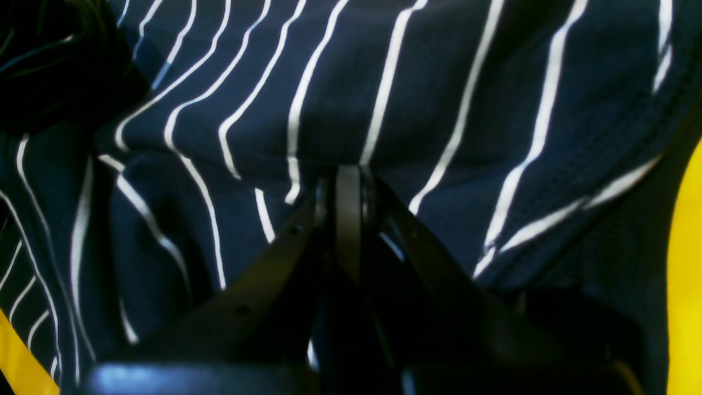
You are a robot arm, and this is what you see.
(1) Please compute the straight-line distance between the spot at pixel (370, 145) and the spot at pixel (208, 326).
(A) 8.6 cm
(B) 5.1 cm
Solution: A
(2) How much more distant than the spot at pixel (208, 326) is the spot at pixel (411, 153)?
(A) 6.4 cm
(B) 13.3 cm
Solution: A
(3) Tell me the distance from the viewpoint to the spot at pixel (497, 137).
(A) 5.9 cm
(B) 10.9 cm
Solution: B
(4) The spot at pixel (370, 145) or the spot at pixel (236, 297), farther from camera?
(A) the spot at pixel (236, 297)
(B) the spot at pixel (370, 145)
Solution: B
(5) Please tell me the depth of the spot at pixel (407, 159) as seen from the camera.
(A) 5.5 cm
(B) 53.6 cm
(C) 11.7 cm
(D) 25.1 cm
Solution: C
